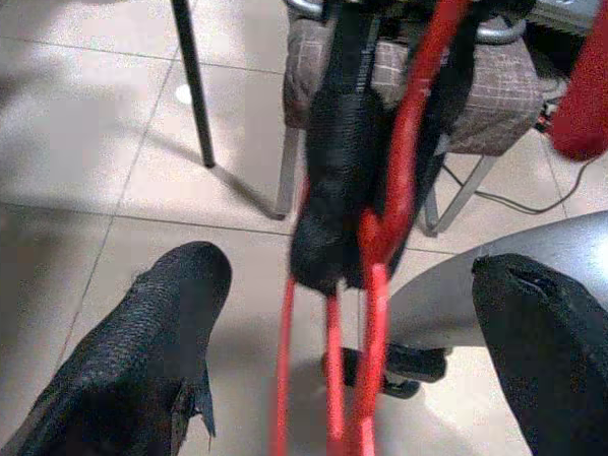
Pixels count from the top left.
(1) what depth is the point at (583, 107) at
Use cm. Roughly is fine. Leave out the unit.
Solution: 6
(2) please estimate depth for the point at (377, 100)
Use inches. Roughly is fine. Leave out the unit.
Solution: 4
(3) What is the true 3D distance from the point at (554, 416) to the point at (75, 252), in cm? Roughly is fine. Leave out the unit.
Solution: 95
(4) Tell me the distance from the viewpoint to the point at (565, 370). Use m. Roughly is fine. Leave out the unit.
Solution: 0.07
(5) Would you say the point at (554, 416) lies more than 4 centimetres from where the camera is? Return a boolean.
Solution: true
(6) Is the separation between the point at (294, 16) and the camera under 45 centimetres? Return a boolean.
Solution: false
